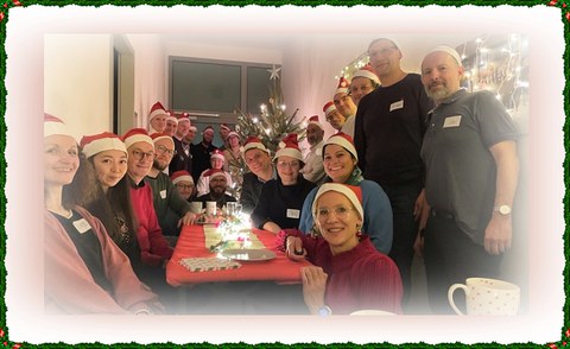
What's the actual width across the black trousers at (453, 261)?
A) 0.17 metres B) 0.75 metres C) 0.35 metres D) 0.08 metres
C)

